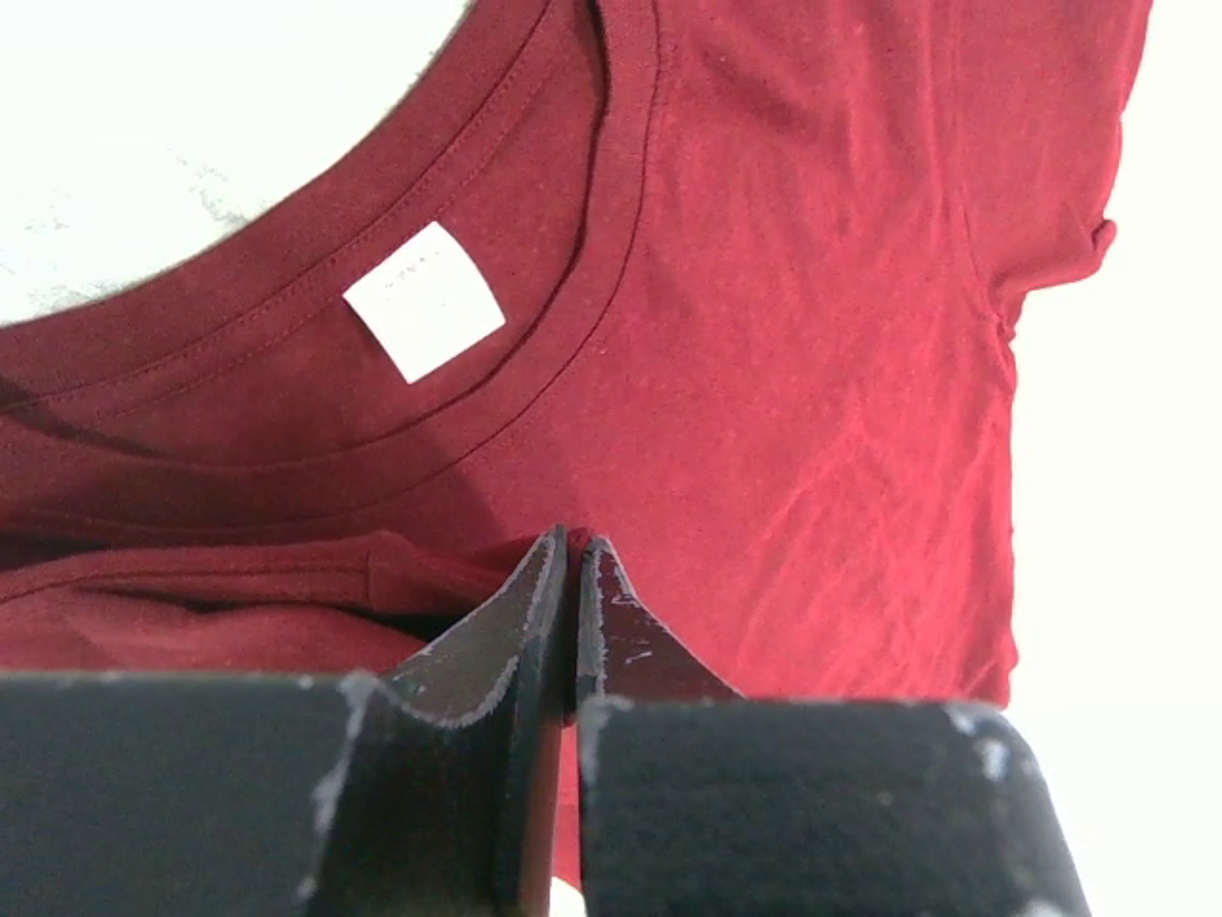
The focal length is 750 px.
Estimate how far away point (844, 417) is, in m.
0.339
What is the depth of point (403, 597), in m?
0.168
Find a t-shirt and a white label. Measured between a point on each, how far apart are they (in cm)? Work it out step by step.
T-shirt: pixel (760, 228), depth ≈ 26.2 cm
White label: pixel (426, 304), depth ≈ 20.0 cm
Difference across the image ≈ 11.0 cm
Depth difference = 26.2 − 20.0 = 6.2 cm
Total distance = √(difference across the image² + depth difference²) = √(11.0² + 6.2²) = 12.6 cm
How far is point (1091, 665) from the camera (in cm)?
73.1
